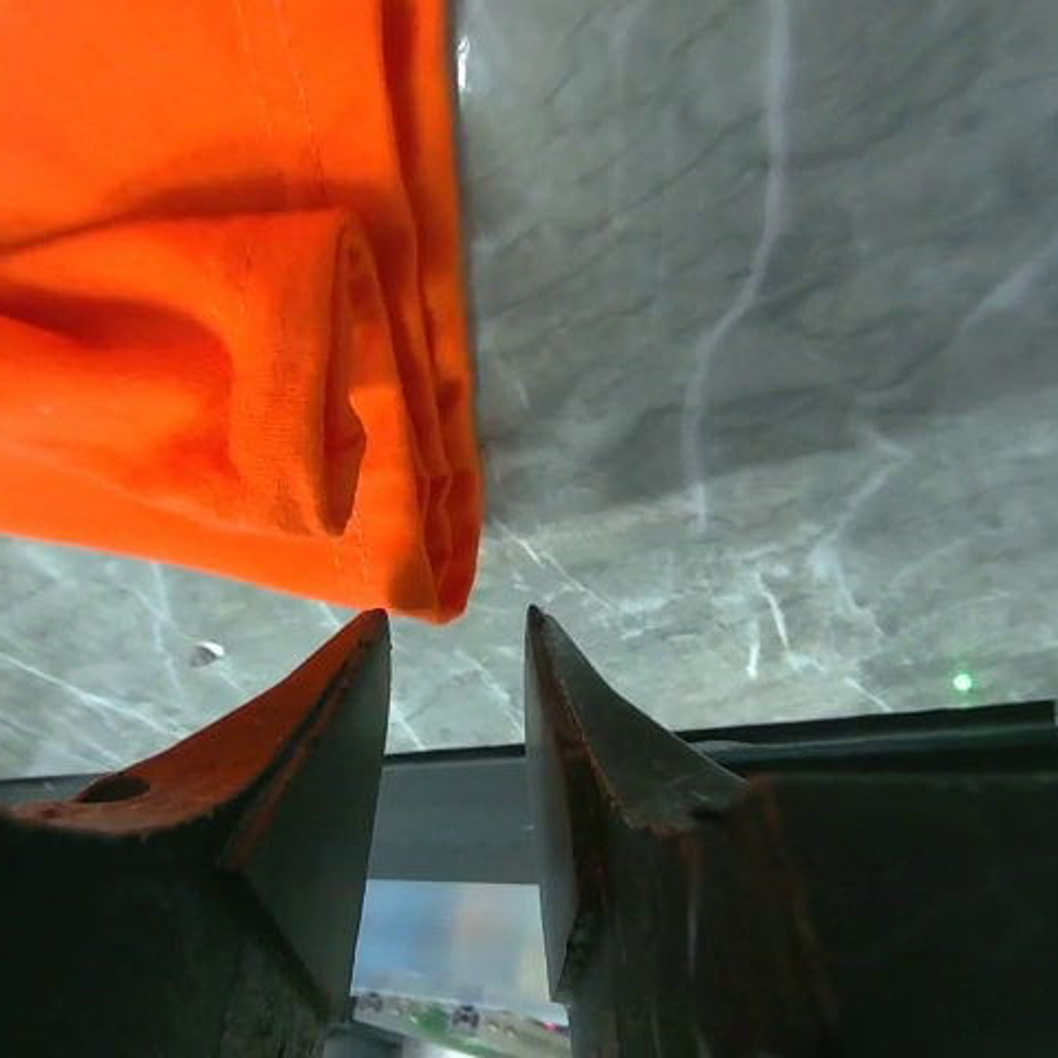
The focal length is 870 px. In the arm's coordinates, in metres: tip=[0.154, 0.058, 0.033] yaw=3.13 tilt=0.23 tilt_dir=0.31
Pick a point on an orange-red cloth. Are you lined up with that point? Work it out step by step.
Orange-red cloth: pixel (111, 263)
Going straight down, the gripper lands at: (476, 551)
Offset right in the image ≈ -0.048 m
Offset up in the image ≈ 0.058 m
Image right, in the arm's axes = (cos(yaw), sin(yaw)) = (cos(3.13), sin(3.13)) = (-1.000, 0.012)
Image up, in the arm's axes = (-sin(yaw), cos(yaw)) = (-0.012, -1.000)
Move = offset right * image right + offset up * image up = -0.048 * (-1.000, 0.012) + 0.058 * (-0.012, -1.000) = (0.047, -0.059) m
Goal = tip + move = (0.154, 0.058) + (0.047, -0.059) = (0.201, -0.001) m
Length of the move = sqrt(0.047^2 + (-0.059)^2) = 0.075 m
Lined up (within 0.02 m)? 0.075 >= 0.02, so no
